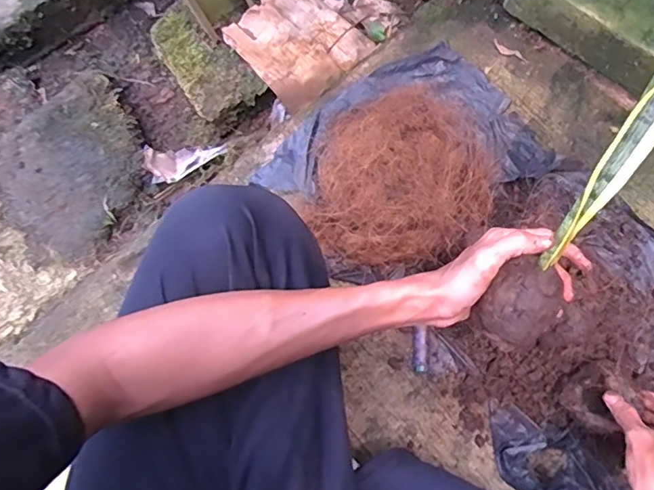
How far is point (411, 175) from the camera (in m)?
0.53
